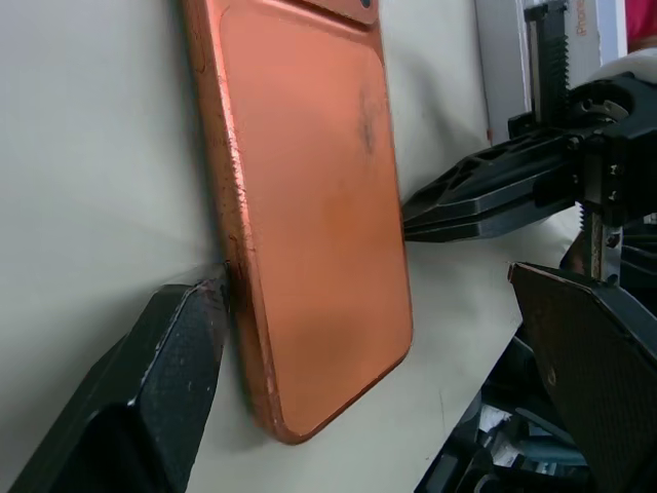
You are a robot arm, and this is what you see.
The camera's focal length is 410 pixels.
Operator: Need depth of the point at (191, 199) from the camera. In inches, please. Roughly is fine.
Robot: ~4 in
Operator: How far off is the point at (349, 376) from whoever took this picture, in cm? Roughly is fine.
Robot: ~11 cm
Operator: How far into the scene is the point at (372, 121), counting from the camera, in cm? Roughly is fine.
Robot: ~12 cm
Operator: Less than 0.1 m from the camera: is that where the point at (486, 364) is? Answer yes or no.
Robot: no
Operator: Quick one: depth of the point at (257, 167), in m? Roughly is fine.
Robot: ~0.09 m
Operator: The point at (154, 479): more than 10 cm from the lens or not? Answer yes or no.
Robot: no
